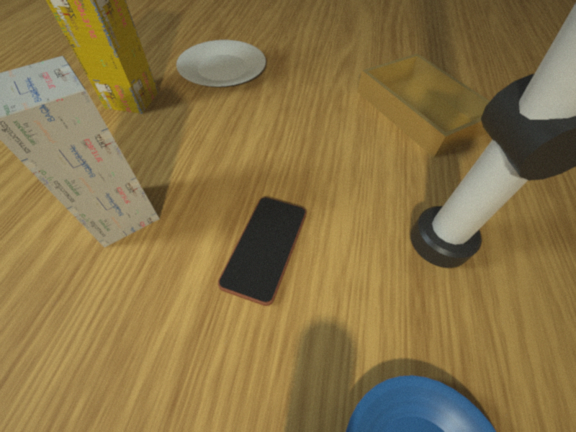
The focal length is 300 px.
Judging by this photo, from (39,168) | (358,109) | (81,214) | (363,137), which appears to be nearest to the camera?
(39,168)

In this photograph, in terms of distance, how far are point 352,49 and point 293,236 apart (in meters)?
0.517

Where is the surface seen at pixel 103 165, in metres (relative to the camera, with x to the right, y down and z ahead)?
(-0.185, -0.051, 0.302)

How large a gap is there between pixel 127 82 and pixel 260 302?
40.8 cm

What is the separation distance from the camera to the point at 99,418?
27.6cm

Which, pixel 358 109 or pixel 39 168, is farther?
pixel 358 109

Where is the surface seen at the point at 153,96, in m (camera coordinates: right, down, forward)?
(-0.246, -0.218, 0.552)

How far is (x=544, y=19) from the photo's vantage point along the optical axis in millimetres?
794

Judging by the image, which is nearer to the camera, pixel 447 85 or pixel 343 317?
pixel 343 317

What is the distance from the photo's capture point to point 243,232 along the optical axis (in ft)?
1.263

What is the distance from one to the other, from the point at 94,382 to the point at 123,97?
428 millimetres

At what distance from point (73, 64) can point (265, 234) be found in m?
0.573

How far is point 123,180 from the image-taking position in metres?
0.328

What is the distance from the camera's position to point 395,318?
1.099ft

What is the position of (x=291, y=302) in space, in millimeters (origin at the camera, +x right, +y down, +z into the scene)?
(4, 98, 343)

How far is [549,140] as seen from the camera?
0.210m

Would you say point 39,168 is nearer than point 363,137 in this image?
Yes

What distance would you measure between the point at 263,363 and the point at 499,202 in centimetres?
27.8

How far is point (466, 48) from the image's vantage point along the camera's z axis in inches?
27.32

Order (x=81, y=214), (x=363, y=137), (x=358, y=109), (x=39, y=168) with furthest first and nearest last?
(x=358, y=109)
(x=363, y=137)
(x=81, y=214)
(x=39, y=168)

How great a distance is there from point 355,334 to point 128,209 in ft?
0.973

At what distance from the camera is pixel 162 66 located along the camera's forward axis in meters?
0.618

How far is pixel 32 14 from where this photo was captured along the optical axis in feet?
2.419
